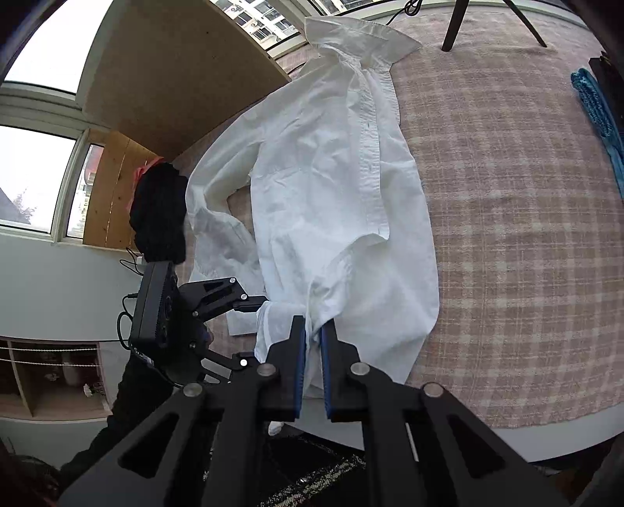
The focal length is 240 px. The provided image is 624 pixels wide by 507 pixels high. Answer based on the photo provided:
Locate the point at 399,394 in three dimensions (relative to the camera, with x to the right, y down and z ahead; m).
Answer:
(0.029, 0.044, 0.066)

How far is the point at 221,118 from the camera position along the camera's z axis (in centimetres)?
47.7

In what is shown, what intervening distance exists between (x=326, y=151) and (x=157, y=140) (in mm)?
561

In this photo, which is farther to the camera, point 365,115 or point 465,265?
point 365,115

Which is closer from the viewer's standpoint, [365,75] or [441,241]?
[441,241]

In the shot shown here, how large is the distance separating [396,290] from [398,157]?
0.15m

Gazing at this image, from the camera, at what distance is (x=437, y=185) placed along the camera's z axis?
0.752ft

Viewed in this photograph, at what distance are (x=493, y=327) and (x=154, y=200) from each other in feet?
2.38

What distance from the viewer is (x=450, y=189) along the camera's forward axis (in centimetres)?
22.1

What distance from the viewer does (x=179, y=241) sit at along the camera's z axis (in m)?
0.51

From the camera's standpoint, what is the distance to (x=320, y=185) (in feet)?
0.93

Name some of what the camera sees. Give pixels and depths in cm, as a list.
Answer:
- plaid-covered table (507,234): 18.3 cm
- white shirt (332,176): 27.6 cm
- black garment (158,215): 51.9 cm
- wooden board (176,78): 34.2 cm

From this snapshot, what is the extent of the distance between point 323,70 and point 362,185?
237mm

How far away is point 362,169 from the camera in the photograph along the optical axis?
25.1 cm

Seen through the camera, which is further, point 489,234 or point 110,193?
point 110,193

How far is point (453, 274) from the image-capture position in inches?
8.42

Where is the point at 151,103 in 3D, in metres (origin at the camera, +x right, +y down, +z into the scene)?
(-0.390, -0.383, 0.393)

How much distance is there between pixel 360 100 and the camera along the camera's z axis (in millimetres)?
265
